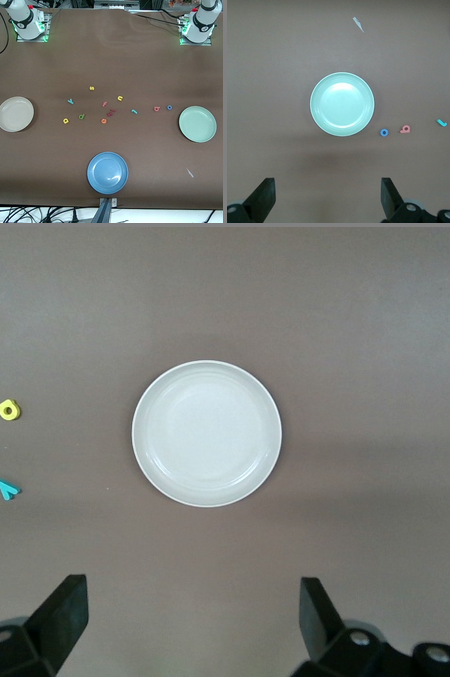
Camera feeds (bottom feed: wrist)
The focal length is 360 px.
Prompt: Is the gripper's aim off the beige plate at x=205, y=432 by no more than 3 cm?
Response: no

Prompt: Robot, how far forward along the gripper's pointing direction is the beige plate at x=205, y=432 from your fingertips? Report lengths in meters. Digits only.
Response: 0.343

